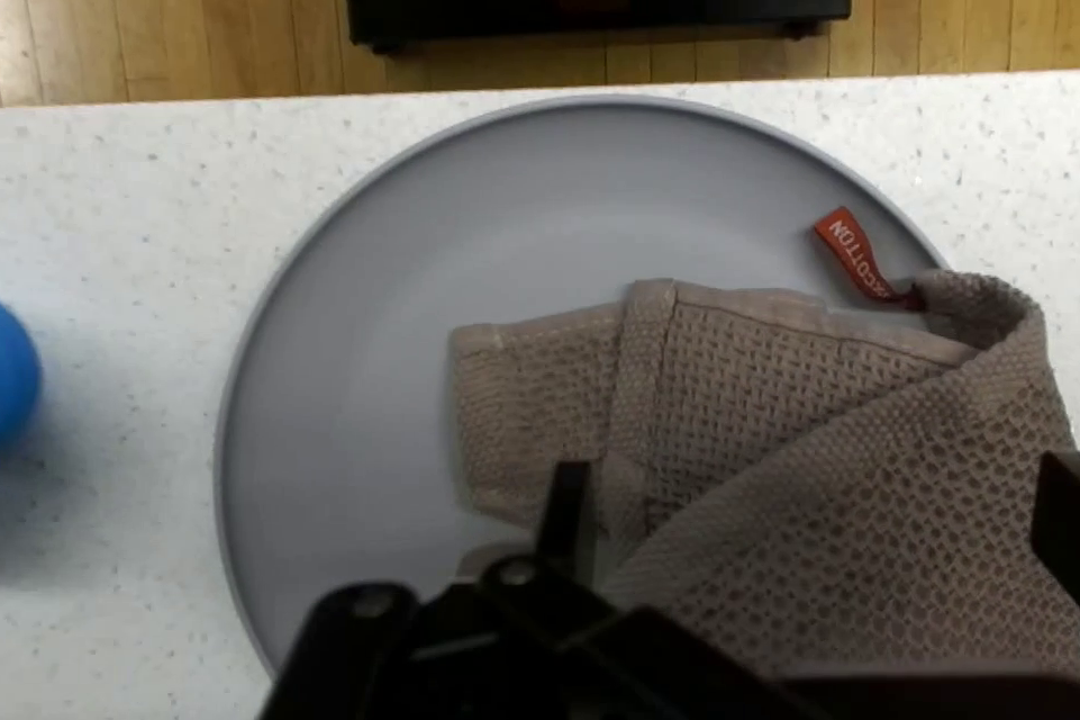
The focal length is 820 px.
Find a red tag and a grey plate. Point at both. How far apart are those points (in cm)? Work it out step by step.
Red tag: pixel (840, 232), depth ≈ 25.7 cm
Grey plate: pixel (580, 195), depth ≈ 26.4 cm
Offset in the image plane ≈ 8.3 cm
Depth offset = 26.4 - 25.7 = 0.7 cm
Total distance = √(offset in the image plane² + depth offset²) = √(8.3² + 0.7²) = 8.3 cm
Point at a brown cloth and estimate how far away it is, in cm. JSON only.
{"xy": [810, 440], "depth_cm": 22.0}
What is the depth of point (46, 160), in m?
0.270
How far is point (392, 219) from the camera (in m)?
0.262
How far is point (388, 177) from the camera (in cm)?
25.6
